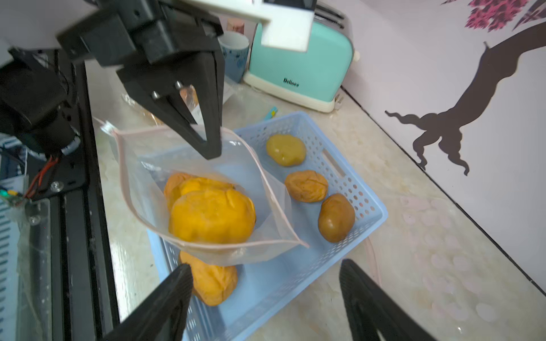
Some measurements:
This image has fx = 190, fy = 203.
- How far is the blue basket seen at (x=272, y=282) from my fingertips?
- Estimated at 9.5 in.
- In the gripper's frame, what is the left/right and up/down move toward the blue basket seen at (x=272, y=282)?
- It's 0.3 in to the right and 8.0 in down in the gripper's frame.
